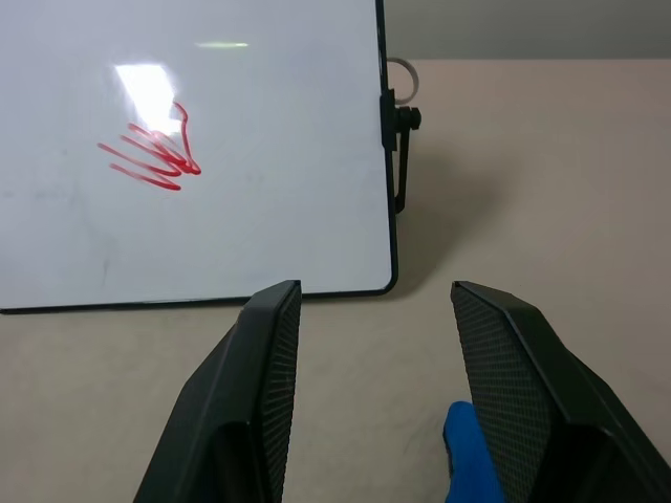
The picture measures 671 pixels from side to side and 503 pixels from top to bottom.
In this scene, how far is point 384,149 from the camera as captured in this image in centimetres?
24.6

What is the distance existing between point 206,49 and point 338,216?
0.124 m

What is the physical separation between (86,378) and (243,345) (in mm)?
225

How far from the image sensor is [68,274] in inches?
10.93

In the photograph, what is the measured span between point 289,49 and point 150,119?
0.310 ft

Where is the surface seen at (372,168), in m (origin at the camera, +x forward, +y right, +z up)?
(0.248, 0.025, 0.050)

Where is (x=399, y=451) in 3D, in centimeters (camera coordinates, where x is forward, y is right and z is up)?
(19.7, 3.3, -9.6)

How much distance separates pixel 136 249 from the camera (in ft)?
0.888

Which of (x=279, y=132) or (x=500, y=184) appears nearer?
(x=279, y=132)

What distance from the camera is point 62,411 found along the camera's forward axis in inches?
8.98

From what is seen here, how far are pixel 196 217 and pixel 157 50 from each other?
100 mm

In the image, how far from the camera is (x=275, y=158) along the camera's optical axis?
0.250 meters

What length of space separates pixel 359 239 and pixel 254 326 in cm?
18.9

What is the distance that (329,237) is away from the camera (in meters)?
0.259

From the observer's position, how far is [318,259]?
10.32 inches

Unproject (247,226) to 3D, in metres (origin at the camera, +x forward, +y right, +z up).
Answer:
(0.261, -0.052, 0.015)

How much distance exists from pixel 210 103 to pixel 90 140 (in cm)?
8.1

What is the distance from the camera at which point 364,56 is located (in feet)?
0.767

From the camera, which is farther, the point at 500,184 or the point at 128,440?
the point at 500,184

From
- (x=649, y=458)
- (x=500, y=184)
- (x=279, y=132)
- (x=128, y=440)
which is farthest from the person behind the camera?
(x=500, y=184)

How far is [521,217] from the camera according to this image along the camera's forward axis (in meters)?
0.292

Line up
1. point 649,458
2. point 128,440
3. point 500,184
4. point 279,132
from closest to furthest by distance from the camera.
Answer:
point 649,458, point 128,440, point 279,132, point 500,184

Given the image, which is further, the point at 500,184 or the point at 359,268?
the point at 500,184
